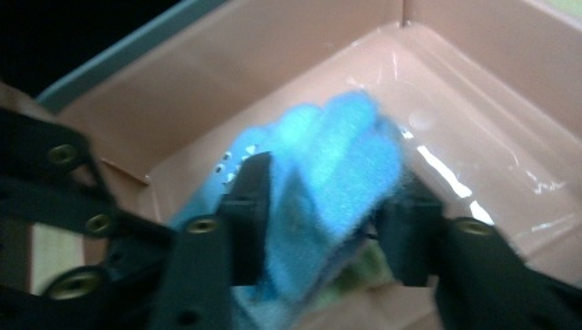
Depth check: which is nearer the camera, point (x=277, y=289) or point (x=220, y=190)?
In this photo, of point (x=277, y=289) and point (x=220, y=190), the one closer to the camera is point (x=277, y=289).
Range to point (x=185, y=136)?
From the lens, point (x=185, y=136) is about 22.3 cm away.
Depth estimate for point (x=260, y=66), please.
The estimated depth of point (x=260, y=66) from the camera is 20.6 cm.
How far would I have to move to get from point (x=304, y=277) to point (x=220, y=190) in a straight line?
The estimated distance from point (x=220, y=190) to point (x=304, y=277) is 5.3 cm.
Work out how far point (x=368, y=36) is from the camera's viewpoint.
The distance between the camera and point (x=368, y=36) comes out to 22.5 cm.
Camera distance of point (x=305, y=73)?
Measured from the camera, point (x=305, y=73) is 22.7 cm away.
